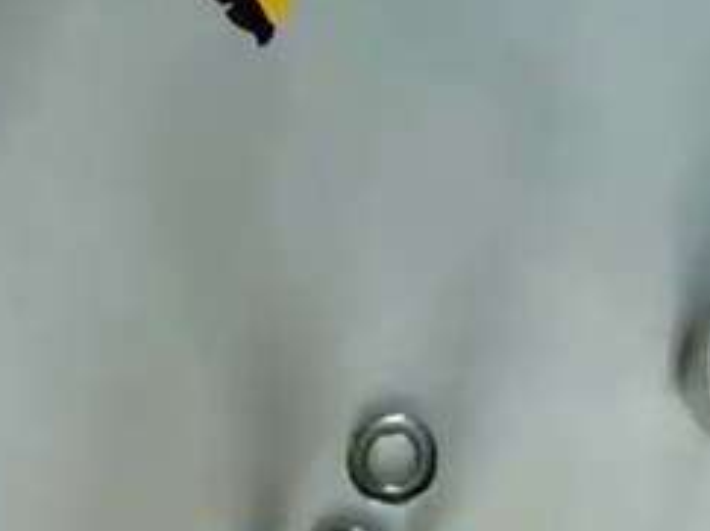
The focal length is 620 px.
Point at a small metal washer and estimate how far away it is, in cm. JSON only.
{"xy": [388, 426], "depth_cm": 12.6}
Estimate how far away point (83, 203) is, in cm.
13.9
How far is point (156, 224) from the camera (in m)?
0.137
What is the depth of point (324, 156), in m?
0.140
